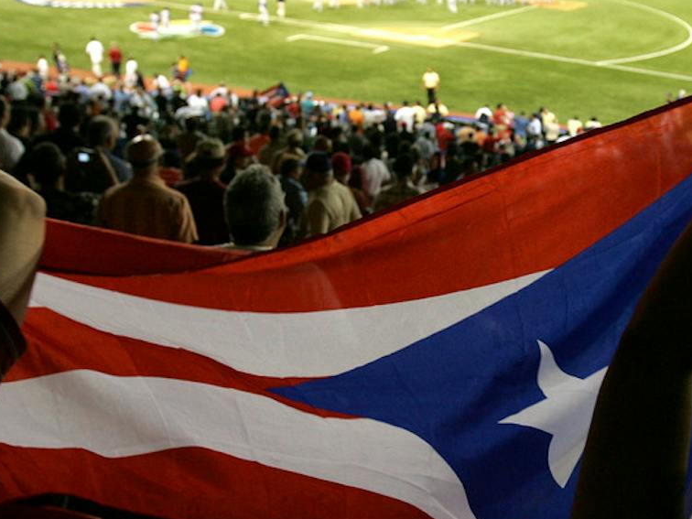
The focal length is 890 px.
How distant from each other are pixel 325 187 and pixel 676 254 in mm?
5044

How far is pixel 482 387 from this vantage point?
8.82 feet

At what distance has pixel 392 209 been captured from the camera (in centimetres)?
280

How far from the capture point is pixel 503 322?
2.69m

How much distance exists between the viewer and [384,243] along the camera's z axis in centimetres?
279

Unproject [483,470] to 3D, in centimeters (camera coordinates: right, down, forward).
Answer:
(41, 63, 271)

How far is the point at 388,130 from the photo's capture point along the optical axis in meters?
17.5

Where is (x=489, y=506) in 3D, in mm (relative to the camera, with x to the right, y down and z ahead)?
(429, 733, 2698)

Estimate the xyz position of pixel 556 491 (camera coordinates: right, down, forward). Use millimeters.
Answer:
(621, 681, 2660)

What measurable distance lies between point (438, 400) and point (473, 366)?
148 millimetres

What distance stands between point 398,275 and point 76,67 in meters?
27.9

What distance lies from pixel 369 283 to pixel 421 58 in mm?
29596

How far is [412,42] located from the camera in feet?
111

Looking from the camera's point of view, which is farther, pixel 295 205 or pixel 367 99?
pixel 367 99

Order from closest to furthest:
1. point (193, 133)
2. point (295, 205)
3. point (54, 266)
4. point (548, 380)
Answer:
point (548, 380) → point (54, 266) → point (295, 205) → point (193, 133)

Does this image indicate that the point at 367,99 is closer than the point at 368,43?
Yes

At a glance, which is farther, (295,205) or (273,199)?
(295,205)

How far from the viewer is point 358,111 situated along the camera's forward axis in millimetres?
22204

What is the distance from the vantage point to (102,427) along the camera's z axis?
10.3 ft

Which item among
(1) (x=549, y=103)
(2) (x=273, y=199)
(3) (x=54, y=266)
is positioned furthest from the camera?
(1) (x=549, y=103)

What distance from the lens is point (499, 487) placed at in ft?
8.85

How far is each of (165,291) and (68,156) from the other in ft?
18.6

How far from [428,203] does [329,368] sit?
0.61 metres
